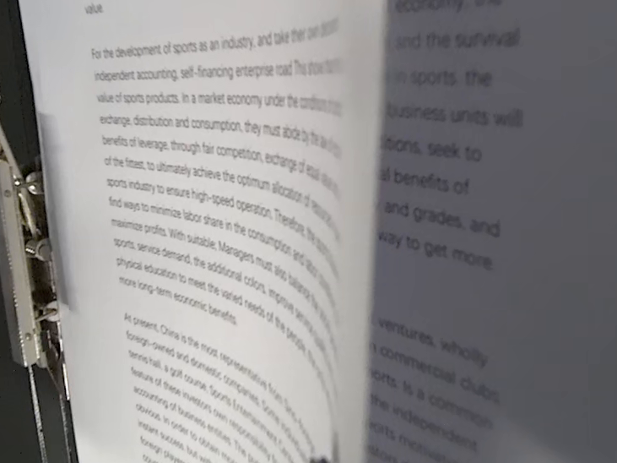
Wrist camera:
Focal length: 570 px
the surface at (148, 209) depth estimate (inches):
7.1
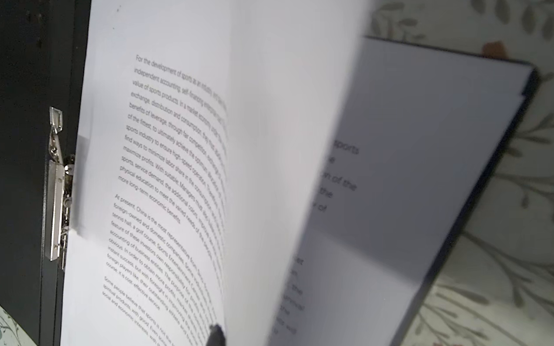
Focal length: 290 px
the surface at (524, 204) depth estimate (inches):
4.2
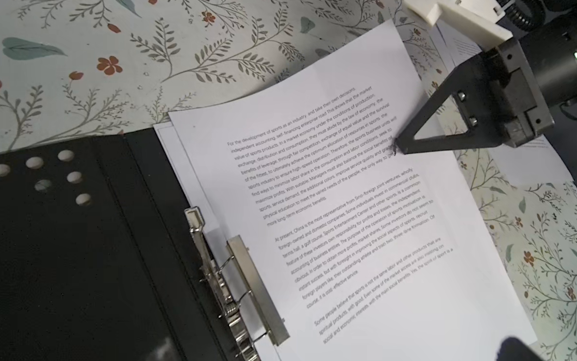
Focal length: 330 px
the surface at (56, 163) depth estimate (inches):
8.8
